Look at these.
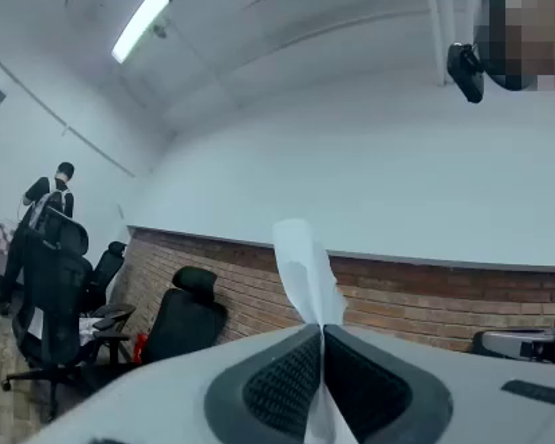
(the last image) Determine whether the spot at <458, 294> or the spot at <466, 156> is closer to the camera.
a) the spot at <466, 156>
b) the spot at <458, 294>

b) the spot at <458, 294>

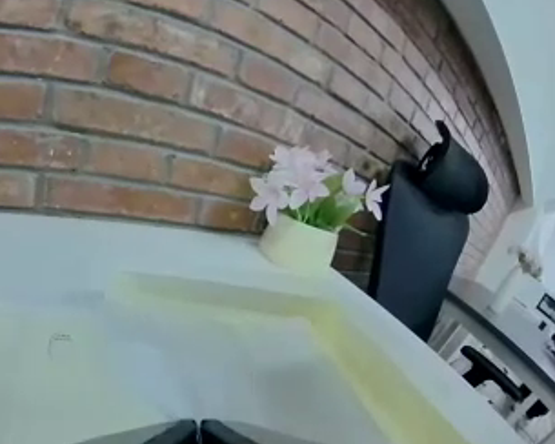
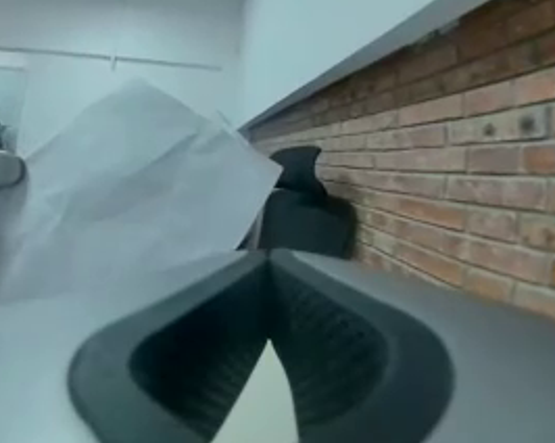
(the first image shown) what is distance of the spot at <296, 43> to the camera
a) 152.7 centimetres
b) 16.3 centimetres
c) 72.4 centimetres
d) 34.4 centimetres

a) 152.7 centimetres

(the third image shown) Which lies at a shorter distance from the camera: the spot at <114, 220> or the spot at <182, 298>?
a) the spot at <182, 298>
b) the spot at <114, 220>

a) the spot at <182, 298>

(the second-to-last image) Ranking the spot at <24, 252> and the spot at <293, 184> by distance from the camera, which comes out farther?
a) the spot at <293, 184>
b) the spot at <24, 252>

a) the spot at <293, 184>

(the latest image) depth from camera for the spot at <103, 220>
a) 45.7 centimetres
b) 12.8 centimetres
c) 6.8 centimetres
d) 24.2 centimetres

d) 24.2 centimetres

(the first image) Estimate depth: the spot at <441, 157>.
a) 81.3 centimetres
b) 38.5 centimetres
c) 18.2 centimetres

a) 81.3 centimetres

